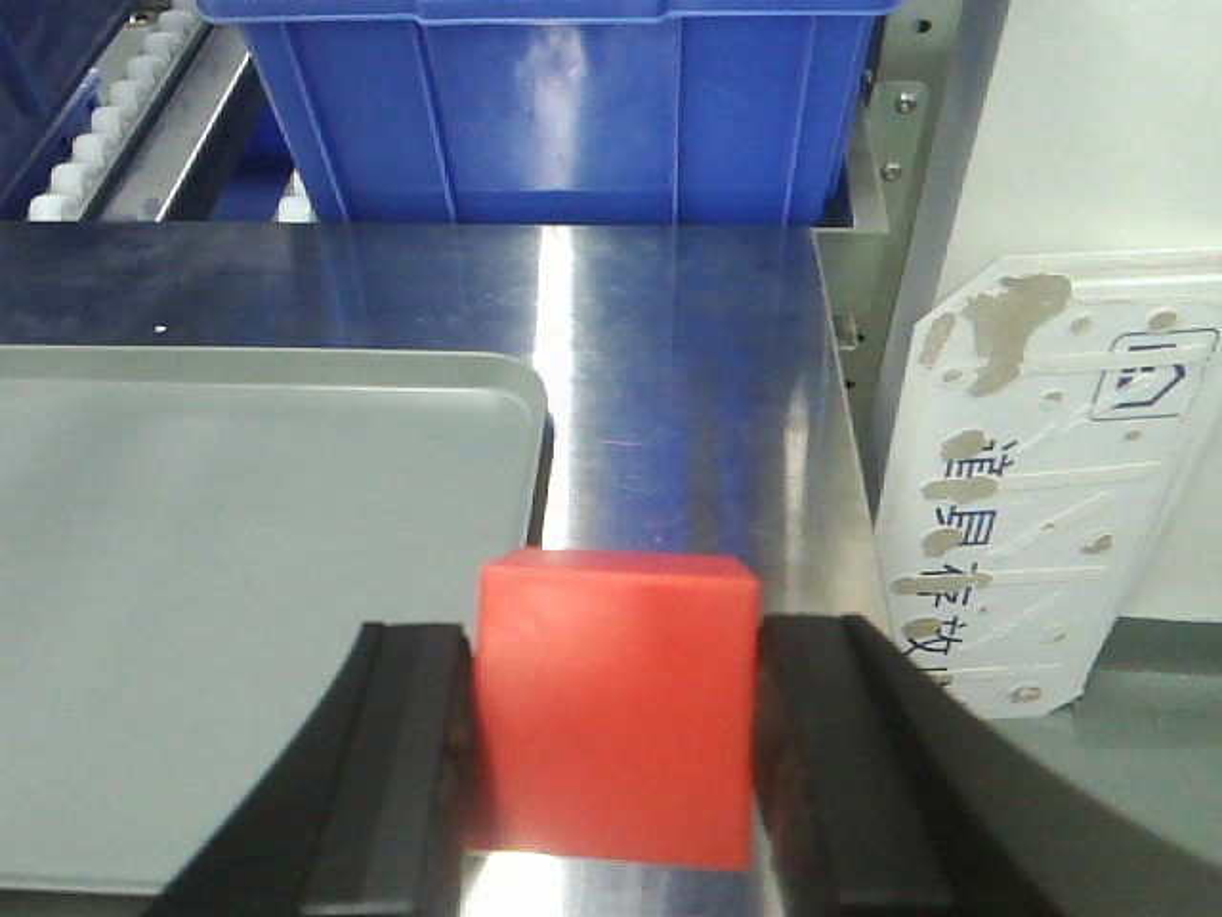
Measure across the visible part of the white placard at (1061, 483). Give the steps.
Actual span: about 27.8 cm
Opposite edges: (884, 483), (1186, 483)
Span in pixels = 1186 - 884 = 302 px
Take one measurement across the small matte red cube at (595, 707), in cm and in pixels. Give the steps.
Actual span: about 3.1 cm
Opposite edges: (476, 702), (753, 715)
Span in pixels = sqrt((753 - 476)^2 + (715 - 702)^2) = 277 px
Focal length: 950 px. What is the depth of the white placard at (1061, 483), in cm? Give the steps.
Distance from the camera = focal length * actual span / span in pixels = 950 * 27.8 / 302 = 87.5 cm
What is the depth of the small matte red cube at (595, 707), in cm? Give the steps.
Distance from the camera = focal length * actual span / span in pixels = 950 * 3.1 / 277 = 10.6 cm
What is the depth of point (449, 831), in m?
0.09
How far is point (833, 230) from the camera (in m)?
0.53
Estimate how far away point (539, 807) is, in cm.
10.7
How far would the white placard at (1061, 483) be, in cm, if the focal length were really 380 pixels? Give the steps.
Distance from the camera = focal length * actual span / span in pixels = 380 * 27.8 / 302 = 35.0 cm
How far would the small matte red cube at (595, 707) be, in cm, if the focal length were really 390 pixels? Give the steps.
Distance from the camera = focal length * actual span / span in pixels = 390 * 3.1 / 277 = 4.4 cm
